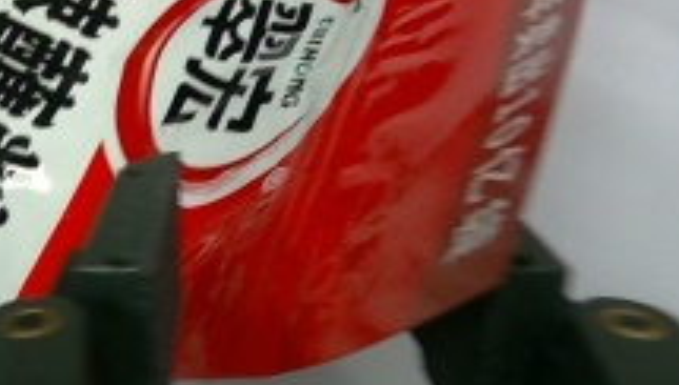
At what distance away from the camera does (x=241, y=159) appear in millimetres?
140

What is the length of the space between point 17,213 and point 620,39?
157mm

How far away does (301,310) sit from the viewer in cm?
8.6

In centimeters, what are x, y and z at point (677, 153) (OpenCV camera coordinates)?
(7.9, -1.0, 17.7)

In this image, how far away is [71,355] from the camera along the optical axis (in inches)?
2.40

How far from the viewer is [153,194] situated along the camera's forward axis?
0.089 meters

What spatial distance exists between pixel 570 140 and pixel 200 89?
0.292 feet

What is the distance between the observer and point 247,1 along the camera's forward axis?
0.540ft

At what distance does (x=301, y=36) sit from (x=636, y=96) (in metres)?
0.087

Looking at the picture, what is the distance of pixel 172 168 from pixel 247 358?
0.028m

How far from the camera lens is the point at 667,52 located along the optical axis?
191 mm

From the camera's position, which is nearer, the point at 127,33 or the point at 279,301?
the point at 279,301

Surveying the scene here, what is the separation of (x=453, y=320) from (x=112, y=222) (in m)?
0.042

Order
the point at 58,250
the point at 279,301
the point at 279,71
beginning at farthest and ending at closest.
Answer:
the point at 279,71 → the point at 58,250 → the point at 279,301

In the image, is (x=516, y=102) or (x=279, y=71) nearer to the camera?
(x=516, y=102)

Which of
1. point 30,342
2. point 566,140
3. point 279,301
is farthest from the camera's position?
point 566,140

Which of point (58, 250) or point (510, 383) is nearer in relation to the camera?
point (510, 383)

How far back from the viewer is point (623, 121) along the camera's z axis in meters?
0.179

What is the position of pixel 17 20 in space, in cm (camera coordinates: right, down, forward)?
(-7.8, -4.2, 15.5)

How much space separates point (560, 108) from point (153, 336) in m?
0.133

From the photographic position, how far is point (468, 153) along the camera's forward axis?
0.255 feet

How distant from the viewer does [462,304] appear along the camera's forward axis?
0.081 m

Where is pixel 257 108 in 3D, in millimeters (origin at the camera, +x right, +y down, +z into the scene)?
(-18, -18, 148)
